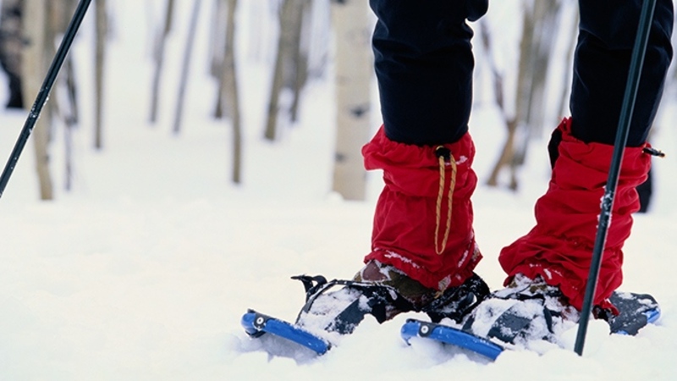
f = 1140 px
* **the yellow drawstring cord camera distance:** 1.79 m
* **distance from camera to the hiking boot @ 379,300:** 1.77 m
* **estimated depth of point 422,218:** 1.82 m
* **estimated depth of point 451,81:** 1.80 m
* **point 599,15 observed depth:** 1.72 m
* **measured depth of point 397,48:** 1.77 m
